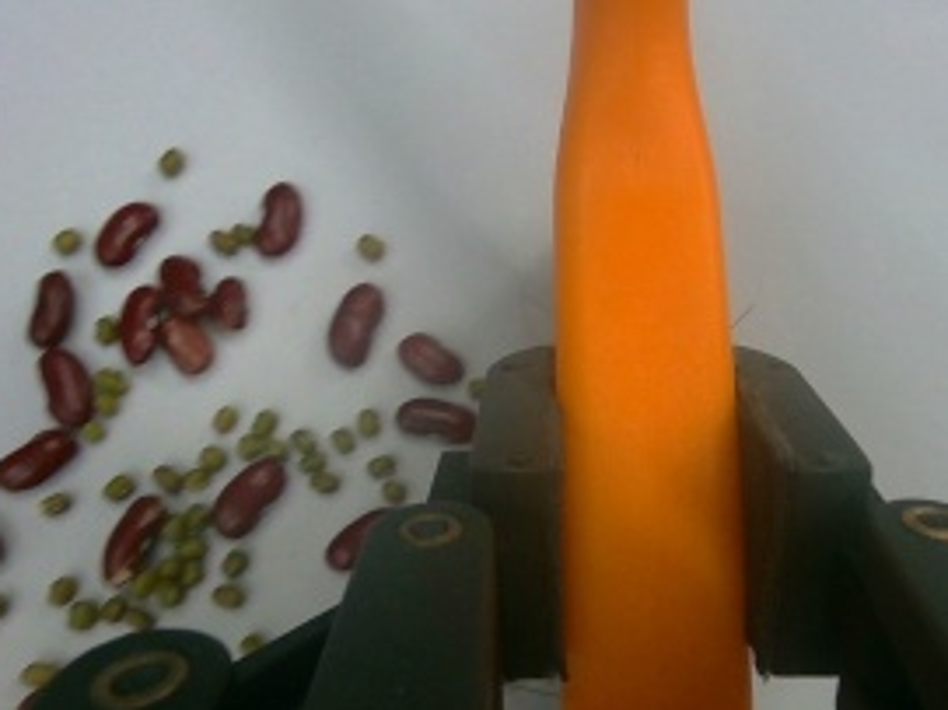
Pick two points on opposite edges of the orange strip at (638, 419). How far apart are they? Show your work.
True size ≈ 2.0 cm
Edge pixels: (564, 422), (732, 416)
Size in the image = √((732 - 564)² + (422 - 416)²) = 168 px
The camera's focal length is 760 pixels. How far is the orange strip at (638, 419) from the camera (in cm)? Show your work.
Depth = focal length · true size / size in the image = 760 · 2.0 / 168 = 9.0 cm
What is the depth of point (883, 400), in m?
0.170
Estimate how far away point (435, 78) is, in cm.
16.6
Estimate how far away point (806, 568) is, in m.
0.079
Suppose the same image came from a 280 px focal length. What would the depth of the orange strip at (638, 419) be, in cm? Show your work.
Depth = focal length · true size / size in the image = 280 · 2.0 / 168 = 3.3 cm
